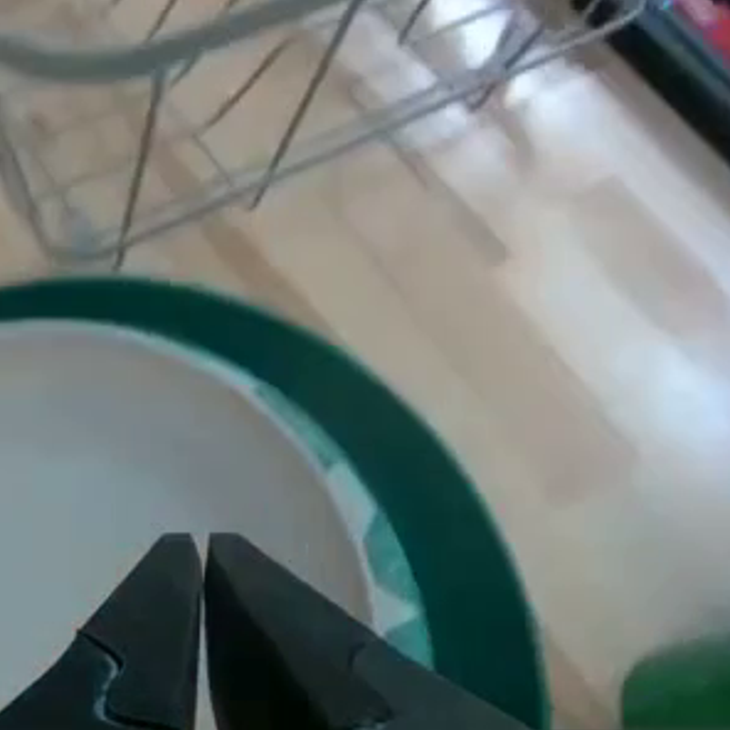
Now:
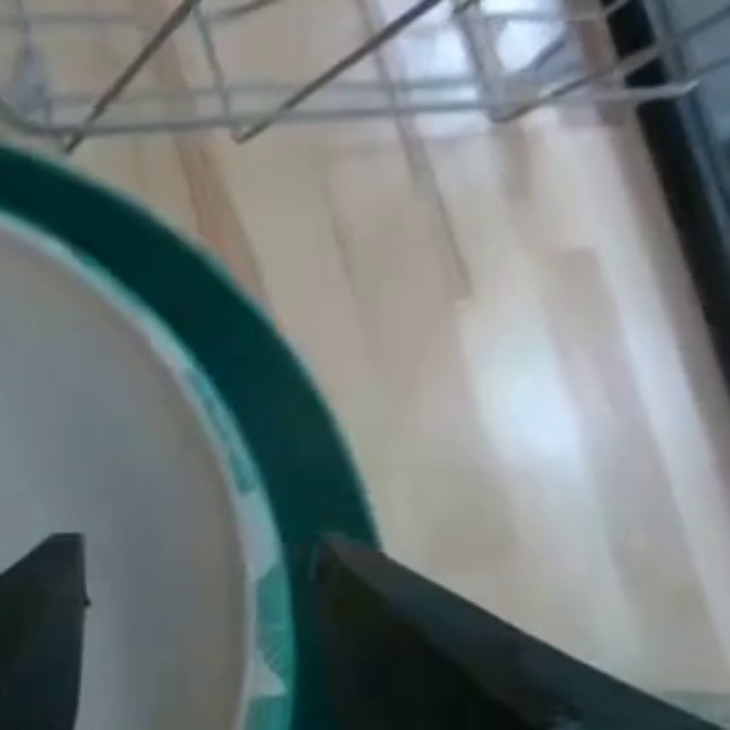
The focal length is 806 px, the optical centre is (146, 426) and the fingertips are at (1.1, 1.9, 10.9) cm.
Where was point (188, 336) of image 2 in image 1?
[250, 364]
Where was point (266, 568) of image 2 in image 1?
[367, 520]
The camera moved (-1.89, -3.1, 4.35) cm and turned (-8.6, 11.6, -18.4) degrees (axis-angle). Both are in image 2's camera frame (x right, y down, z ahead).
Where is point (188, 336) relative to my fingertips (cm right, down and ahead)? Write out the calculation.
In image 1: (250, 364)
Lens distortion: small
Without the rotation = (250, 364) rotated by (8.6, -11.6, 18.4) degrees = (123, 253)
Shift in y = 253 − 336 = -83 px
Pixels from centre = 253 − 426 = -173 px
Depth = (focal length × move down − pixels from centre × move ahead) / shift = (806 × (-3.1) − (-173) × 4.35) / (-83) = (-2498.6 − (-752.55)) / (-83) = -1746.05 / (-83) = 21.0 cm
Right of the camera = (x − centre x) × depth / focal length = (188 − 146) × 21.0 / 806 = 1.1 cm
Down from the camera = (y − centre y) × depth / focal length = (336 − 426) × 21.0 / 806 = -2.3 cm
From the fingertips = (right, down, depth) − fingertips = (1.1, -2.3, 21.0) − (1.1, 1.9, 10.9) = (0.0, -4.2, 10.1) cm
If I closed now, would that point be between the fingertips? no
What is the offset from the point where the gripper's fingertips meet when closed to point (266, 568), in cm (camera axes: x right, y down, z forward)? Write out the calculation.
In image 1: (367, 520)
Lens distortion: small
Without the rotation = (367, 520) rotated by (8.6, -11.6, 18.4) degrees = (180, 436)
Shift in y = 436 − 568 = -132 px
Pixels from centre = 436 − 426 = 10 px
Depth = (focal length × move down − pixels from centre × move ahead) / shift = (806 × (-3.1) − 10 × 4.35) / (-132) = (-2498.6 − 43.5) / (-132) = -2542.1 / (-132) = 19.3 cm
Right of the camera = (x − centre x) × depth / focal length = (266 − 146) × 19.3 / 806 = 2.9 cm
Down from the camera = (y − centre y) × depth / focal length = (568 − 426) × 19.3 / 806 = 3.4 cm
From the fingertips = (right, down, depth) − fingertips = (2.9, 3.4, 19.3) − (1.1, 1.9, 10.9) = (1.8, 1.5, 8.4) cm
If I closed now, would that point be between the fingertips? no
